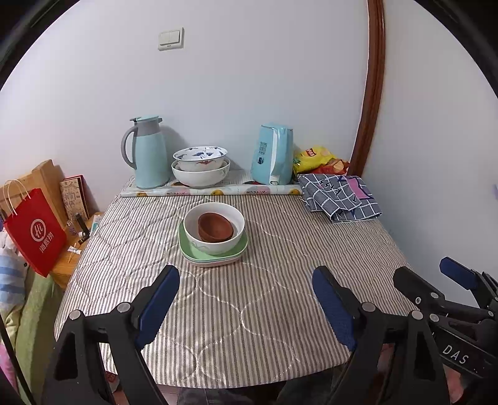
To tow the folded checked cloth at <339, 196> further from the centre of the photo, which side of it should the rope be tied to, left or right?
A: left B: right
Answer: B
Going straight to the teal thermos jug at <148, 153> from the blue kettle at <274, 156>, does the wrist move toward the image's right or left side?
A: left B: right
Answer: A
